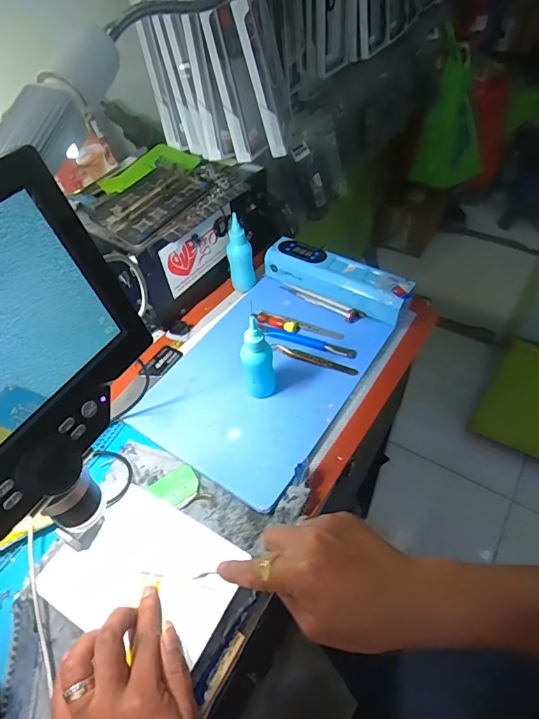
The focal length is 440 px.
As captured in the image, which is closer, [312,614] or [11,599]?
[312,614]

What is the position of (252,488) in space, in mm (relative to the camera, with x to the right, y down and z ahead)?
(-17, 130, 437)

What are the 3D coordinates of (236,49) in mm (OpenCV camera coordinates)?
(-42, -391, 550)

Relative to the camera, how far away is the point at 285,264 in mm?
625

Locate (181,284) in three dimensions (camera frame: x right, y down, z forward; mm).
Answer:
(-118, -100, 583)

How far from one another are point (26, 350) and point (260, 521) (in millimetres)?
292

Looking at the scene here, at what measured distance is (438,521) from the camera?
132.3cm

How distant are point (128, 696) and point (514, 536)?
1263 millimetres

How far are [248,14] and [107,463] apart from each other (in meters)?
0.539

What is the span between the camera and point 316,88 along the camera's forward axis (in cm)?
90.1

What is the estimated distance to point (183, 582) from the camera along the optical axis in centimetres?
39.4

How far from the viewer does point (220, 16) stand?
0.524 meters

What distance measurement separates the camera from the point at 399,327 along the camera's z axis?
0.584 metres

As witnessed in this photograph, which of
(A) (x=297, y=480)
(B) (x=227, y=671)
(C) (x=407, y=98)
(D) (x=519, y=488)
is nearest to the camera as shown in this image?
(B) (x=227, y=671)

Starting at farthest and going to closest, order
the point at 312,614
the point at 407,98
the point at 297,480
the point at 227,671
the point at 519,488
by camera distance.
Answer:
the point at 519,488 → the point at 407,98 → the point at 297,480 → the point at 227,671 → the point at 312,614

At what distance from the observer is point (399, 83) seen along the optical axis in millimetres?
1050

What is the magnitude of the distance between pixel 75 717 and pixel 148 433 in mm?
252

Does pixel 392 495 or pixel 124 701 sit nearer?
pixel 124 701

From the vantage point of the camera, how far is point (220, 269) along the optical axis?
0.636 metres

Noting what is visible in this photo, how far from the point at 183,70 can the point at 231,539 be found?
58.2 centimetres

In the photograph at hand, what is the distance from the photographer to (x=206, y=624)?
0.372 metres

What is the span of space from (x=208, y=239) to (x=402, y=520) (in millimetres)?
1110

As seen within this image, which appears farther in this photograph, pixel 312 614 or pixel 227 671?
pixel 227 671
